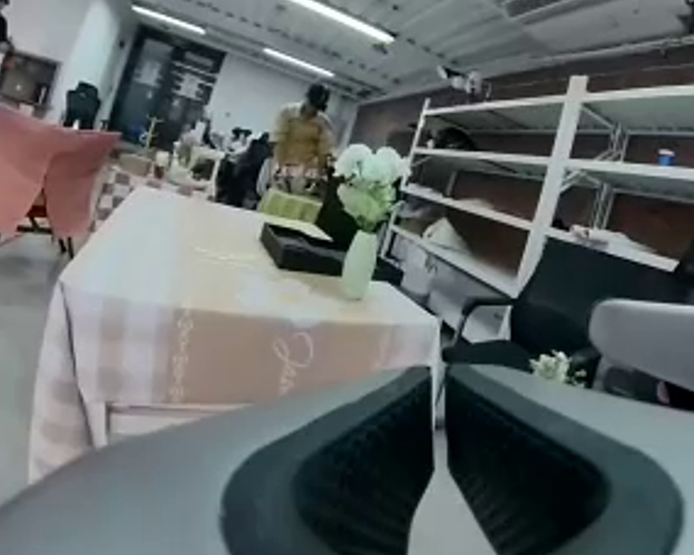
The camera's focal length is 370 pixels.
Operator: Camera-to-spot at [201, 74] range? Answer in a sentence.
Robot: From the look of it, the spot at [201, 74] is 4.81 m from the camera.
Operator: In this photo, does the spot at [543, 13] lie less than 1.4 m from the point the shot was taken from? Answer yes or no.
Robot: no
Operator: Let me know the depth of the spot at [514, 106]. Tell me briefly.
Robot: The spot at [514, 106] is at a depth of 2.26 m.
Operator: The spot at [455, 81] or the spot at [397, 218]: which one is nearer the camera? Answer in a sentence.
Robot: From the camera's viewpoint, the closer of the spot at [455, 81] and the spot at [397, 218] is the spot at [455, 81].
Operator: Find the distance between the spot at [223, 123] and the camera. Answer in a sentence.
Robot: The camera is separated from the spot at [223, 123] by 5.10 m.
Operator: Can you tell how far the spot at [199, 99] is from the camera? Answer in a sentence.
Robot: The camera's distance to the spot at [199, 99] comes out to 4.92 m.
